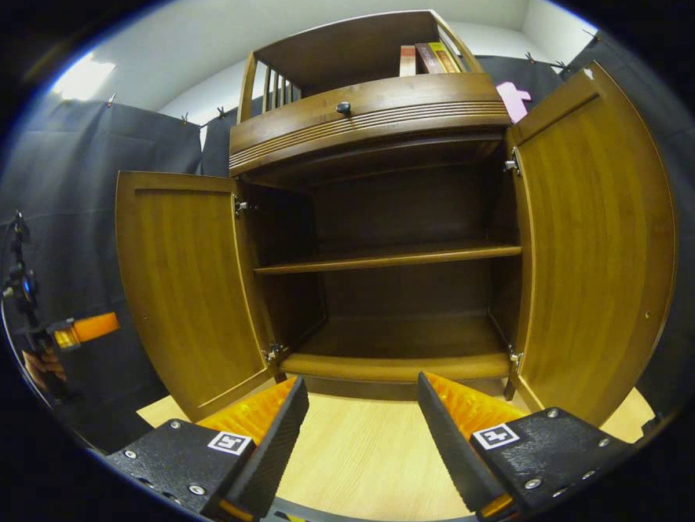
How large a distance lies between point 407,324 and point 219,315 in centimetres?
60.1

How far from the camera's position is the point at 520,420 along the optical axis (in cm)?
6.2

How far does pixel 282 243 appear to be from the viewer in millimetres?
694

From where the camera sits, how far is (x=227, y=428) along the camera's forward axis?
0.266 feet

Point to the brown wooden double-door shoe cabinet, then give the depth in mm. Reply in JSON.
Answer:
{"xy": [382, 230], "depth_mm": 838}

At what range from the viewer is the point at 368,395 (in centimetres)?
56.9

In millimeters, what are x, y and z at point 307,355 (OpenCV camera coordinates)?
(-115, 307, 666)

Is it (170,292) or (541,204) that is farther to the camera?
(170,292)

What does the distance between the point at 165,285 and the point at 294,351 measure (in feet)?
1.507

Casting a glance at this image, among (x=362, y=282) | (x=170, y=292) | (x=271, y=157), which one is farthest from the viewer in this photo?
(x=362, y=282)

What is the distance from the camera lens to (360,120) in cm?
40.0

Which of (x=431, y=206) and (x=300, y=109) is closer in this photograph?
(x=300, y=109)

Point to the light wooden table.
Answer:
[358, 459]

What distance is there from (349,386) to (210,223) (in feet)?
1.927

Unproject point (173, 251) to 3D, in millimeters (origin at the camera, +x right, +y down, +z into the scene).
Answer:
(-315, -20, 377)

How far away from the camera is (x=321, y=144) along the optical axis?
0.429 m

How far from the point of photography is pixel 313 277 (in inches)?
34.56

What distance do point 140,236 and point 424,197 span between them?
2.561ft

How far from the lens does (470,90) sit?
320 millimetres
